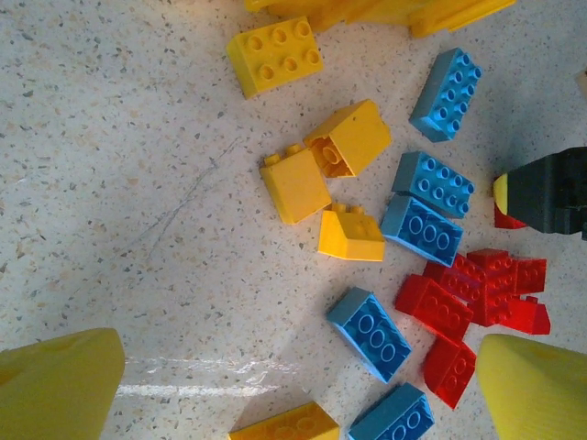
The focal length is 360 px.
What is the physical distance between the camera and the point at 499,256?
30.8 centimetres

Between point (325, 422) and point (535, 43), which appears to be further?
point (535, 43)

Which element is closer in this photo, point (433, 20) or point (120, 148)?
point (120, 148)

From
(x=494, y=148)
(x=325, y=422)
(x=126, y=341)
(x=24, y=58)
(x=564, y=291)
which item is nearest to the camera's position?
(x=24, y=58)

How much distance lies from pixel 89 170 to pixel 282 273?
0.413 feet

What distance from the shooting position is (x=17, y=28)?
162 mm

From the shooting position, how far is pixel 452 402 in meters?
0.286

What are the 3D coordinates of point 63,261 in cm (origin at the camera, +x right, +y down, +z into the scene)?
(-11.5, 2.1, 17.6)

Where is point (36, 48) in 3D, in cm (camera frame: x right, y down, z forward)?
(-12.0, -8.0, 16.5)

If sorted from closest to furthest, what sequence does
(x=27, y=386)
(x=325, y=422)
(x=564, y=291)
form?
(x=27, y=386)
(x=325, y=422)
(x=564, y=291)

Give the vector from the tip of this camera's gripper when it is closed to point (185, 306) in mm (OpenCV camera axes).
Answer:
(-64, 16, 113)

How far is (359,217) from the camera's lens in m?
0.238

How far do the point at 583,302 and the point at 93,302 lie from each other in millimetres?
514

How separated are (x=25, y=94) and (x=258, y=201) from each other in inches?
5.00

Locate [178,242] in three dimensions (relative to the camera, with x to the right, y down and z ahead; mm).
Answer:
(-65, 13, 202)

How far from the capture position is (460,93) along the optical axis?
0.887ft

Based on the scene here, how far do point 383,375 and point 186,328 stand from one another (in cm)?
14.1

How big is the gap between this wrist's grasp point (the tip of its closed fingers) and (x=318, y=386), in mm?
182

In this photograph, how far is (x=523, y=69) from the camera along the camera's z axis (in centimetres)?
33.7

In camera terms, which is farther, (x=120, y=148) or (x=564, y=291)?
(x=564, y=291)

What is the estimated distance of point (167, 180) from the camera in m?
0.196

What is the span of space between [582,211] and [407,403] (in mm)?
191

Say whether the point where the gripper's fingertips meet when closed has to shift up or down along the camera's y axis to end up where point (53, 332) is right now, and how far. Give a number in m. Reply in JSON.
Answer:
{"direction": "down", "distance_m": 0.022}

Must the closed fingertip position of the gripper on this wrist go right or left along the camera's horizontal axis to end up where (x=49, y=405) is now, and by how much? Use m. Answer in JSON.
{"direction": "left", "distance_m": 0.048}

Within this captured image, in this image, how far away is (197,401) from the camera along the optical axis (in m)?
0.213

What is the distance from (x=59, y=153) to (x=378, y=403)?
0.277 metres

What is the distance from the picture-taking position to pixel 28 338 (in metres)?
0.172
